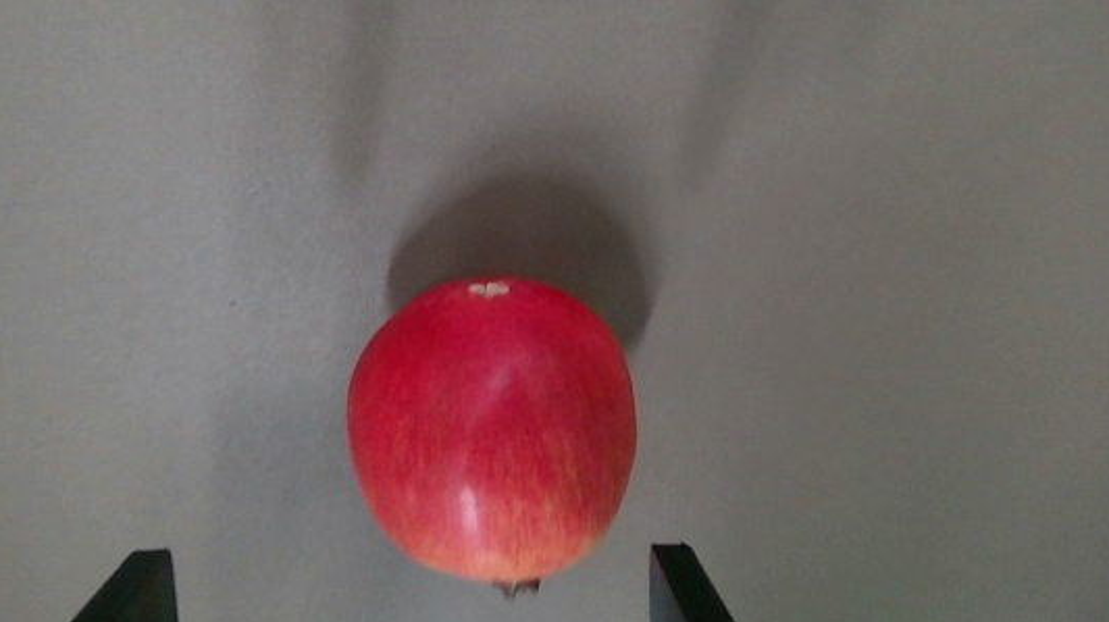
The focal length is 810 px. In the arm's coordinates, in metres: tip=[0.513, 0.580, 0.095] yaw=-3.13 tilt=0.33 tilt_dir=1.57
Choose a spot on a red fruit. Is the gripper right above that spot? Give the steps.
Red fruit: pixel (492, 390)
Where the gripper would land: (418, 490)
Gap right in the picture ≈ 0.016 m
Gap up in the picture ≈ 0.022 m
Picture right, in the arm's axes = (cos(yaw), sin(yaw)) = (cos(-3.13), sin(-3.13)) = (-1.000, -0.012)
Picture up, in the arm's axes = (-sin(yaw), cos(yaw)) = (0.012, -1.000)
Move = gap right × picture right + gap up × picture up = 0.016 × (-1.000, -0.012) + 0.022 × (0.012, -1.000) = (-0.016, -0.022) m
Goal = tip + move = (0.513, 0.580) + (-0.016, -0.022) = (0.497, 0.558) m
Length of the move = √((-0.016)² + (-0.022)²) = 0.027 m
Lined up (within 0.02 m)? 0.027 ≥ 0.02, so no
